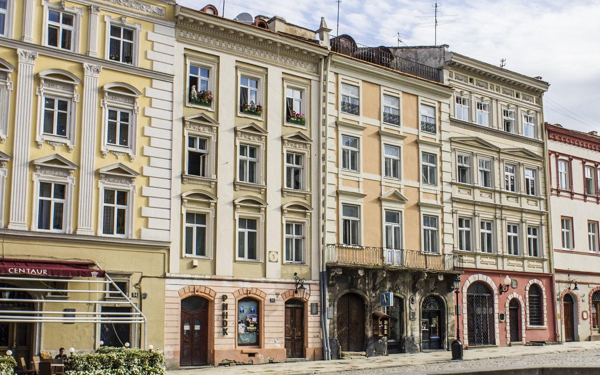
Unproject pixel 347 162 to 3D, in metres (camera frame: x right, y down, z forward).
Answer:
(2.20, -1.15, 32.61)

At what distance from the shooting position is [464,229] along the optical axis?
35785mm

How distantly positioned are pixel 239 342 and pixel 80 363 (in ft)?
32.0

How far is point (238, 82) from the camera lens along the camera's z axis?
97.6ft

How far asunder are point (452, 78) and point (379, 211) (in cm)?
917

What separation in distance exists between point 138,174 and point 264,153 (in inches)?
226

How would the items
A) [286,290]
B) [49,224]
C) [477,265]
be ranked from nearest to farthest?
[49,224], [286,290], [477,265]

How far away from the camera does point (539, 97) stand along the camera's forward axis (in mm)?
40278

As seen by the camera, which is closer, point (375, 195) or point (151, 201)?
point (151, 201)

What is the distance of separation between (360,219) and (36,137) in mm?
14446

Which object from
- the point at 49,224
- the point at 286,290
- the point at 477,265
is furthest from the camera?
the point at 477,265

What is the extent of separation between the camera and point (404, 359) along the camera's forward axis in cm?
2869

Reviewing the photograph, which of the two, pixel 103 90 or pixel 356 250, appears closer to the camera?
pixel 103 90

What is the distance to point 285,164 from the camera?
30.4 metres

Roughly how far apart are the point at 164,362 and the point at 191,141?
30.6ft

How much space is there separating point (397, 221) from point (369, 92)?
6.37 metres

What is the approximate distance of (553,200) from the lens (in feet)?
129

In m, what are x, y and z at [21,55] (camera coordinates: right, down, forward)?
(-9.51, -4.47, 24.81)

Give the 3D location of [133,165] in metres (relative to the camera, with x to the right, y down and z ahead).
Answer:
(-6.11, -0.77, 26.30)

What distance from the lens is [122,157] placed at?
26.2 m

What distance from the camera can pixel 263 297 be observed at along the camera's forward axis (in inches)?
1122

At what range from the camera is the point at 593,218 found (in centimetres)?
4118

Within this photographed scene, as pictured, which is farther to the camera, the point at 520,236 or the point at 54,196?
the point at 520,236
